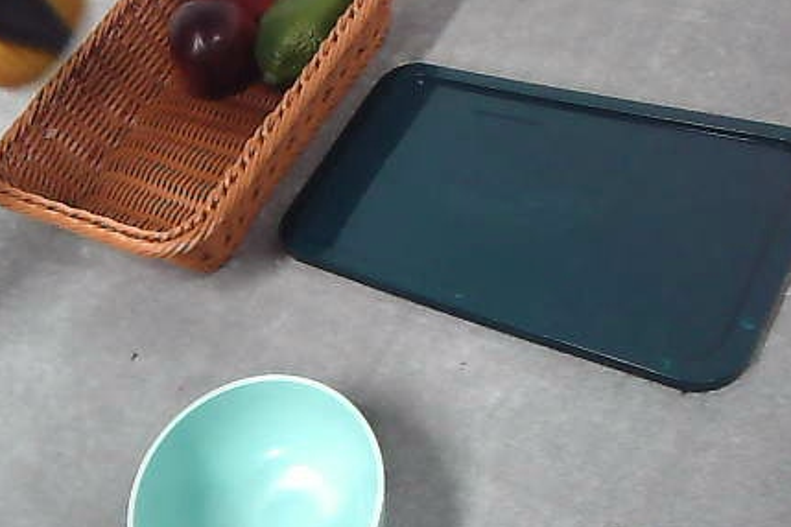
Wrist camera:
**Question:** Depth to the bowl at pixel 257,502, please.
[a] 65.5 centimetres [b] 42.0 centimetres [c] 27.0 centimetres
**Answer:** b

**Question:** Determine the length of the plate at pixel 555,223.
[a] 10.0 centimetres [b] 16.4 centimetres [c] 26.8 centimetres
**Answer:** c

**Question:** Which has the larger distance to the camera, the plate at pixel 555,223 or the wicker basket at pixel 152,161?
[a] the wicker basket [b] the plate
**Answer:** a

